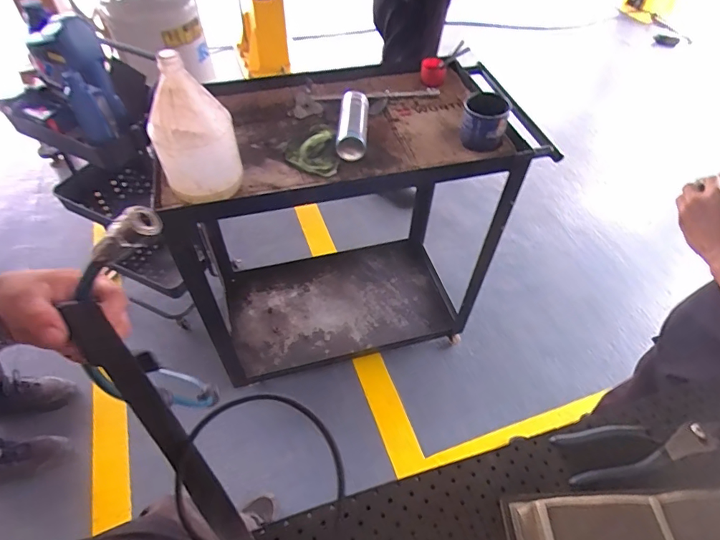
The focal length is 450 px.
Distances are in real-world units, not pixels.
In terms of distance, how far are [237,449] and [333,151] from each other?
98.7 centimetres

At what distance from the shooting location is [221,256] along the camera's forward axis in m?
1.72

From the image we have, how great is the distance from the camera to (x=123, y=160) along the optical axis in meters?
1.26

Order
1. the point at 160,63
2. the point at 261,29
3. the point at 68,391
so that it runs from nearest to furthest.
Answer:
1. the point at 160,63
2. the point at 68,391
3. the point at 261,29

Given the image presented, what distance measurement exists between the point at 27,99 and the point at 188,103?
97.1 cm

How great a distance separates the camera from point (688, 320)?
0.78m

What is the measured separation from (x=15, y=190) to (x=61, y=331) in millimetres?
2377

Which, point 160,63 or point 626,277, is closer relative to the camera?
point 160,63

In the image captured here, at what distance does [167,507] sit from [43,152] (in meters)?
2.16

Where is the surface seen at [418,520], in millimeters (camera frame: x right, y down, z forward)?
(57, 242, 430)

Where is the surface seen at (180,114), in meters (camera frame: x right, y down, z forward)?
(-0.308, -0.268, 0.765)

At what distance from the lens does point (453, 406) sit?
5.176 feet

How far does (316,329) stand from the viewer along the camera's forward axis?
5.174 feet

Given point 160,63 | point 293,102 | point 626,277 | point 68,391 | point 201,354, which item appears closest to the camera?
point 160,63

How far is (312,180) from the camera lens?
96.6cm

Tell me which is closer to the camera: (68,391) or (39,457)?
(39,457)

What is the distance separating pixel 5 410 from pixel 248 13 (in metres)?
2.14

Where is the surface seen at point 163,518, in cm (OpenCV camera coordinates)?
(-25.3, 32.1, 57.4)

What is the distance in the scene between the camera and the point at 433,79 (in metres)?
1.15

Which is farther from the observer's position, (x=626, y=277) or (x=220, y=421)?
(x=626, y=277)

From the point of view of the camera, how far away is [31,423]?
1.40 metres

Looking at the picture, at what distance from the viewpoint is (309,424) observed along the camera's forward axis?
1409mm

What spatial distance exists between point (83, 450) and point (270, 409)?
57.6cm
